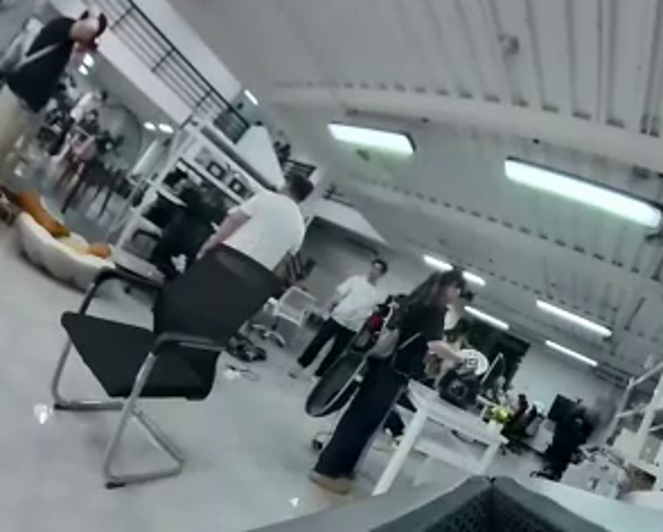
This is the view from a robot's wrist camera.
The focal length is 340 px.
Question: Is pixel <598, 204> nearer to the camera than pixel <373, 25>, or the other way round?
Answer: Pixel <598, 204>.

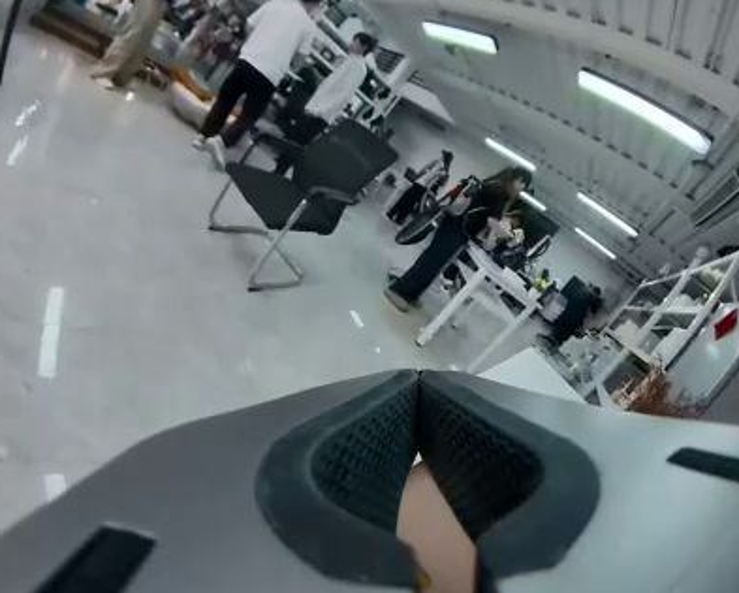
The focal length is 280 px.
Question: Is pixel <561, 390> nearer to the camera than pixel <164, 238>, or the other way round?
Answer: Pixel <561, 390>.

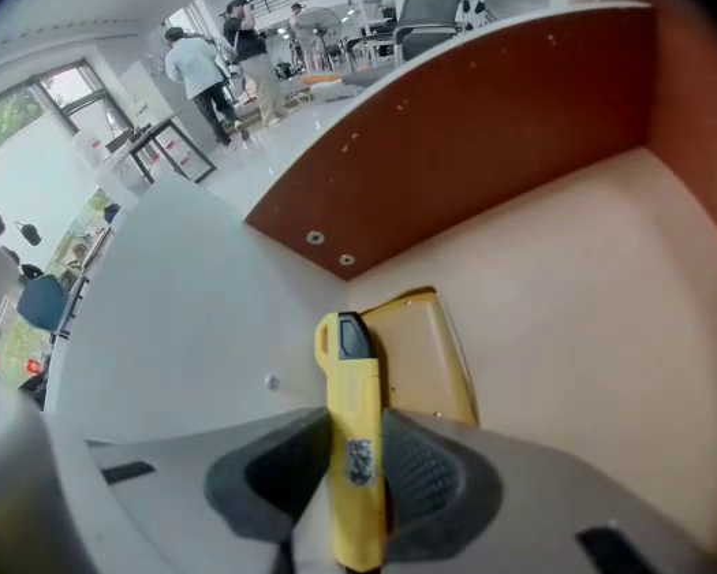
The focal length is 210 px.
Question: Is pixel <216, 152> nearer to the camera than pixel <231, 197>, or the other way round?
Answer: Pixel <231, 197>.

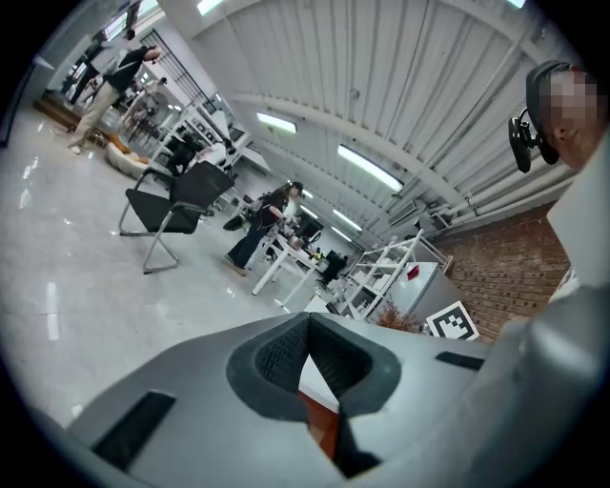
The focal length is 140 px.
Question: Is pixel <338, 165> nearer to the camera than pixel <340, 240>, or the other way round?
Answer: Pixel <338, 165>.

